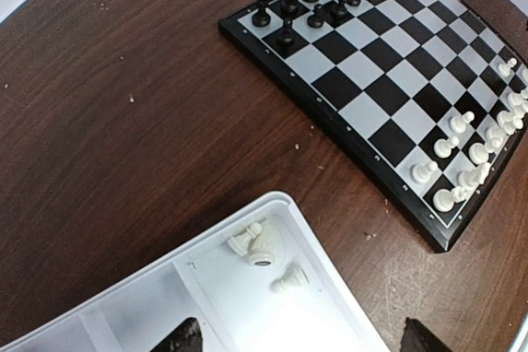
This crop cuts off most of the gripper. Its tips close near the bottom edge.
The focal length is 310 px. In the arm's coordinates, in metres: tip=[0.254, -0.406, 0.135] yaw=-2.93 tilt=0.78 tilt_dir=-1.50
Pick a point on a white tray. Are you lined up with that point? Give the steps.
White tray: at (304, 337)
Going straight down, the gripper lands at: (279, 308)
Gap right in the picture ≈ 0.018 m
Gap up in the picture ≈ -0.021 m
Picture right, in the arm's axes = (cos(yaw), sin(yaw)) = (cos(-2.93), sin(-2.93)) = (-0.978, -0.210)
Picture up, in the arm's axes = (-sin(yaw), cos(yaw)) = (0.210, -0.978)
Move = gap right * picture right + gap up * picture up = 0.018 * (-0.978, -0.210) + (-0.021) * (0.210, -0.978) = (-0.022, 0.017) m
New position = tip + move = (0.254, -0.406) + (-0.022, 0.017) = (0.232, -0.389) m
Distance to move = sqrt((-0.022)^2 + 0.017^2) = 0.028 m
Lined up (within 0.02 m)? 0.028 >= 0.02, so no
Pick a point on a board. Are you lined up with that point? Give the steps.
Board: at (381, 77)
Going straight down, the gripper lands at: (279, 308)
Gap right in the picture ≈ 0.084 m
Gap up in the picture ≈ 0.187 m
Picture right, in the arm's axes = (cos(yaw), sin(yaw)) = (cos(-2.93), sin(-2.93)) = (-0.978, -0.210)
Picture up, in the arm's axes = (-sin(yaw), cos(yaw)) = (0.210, -0.978)
Move = gap right * picture right + gap up * picture up = 0.084 * (-0.978, -0.210) + 0.187 * (0.210, -0.978) = (-0.043, -0.201) m
New position = tip + move = (0.254, -0.406) + (-0.043, -0.201) = (0.211, -0.607) m
Distance to move = sqrt((-0.043)^2 + (-0.201)^2) = 0.206 m
Lined up (within 0.02 m)? 0.206 >= 0.02, so no
